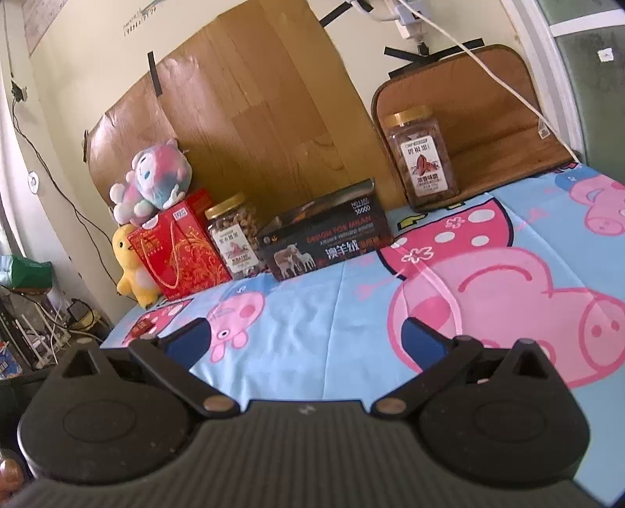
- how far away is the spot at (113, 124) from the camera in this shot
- 543mm
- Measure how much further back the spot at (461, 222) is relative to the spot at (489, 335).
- 154mm
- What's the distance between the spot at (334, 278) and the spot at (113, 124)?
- 632mm
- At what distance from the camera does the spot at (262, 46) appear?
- 430mm
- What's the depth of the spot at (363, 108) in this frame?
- 452mm
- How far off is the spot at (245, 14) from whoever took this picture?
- 404mm
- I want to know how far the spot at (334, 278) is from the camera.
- 399mm
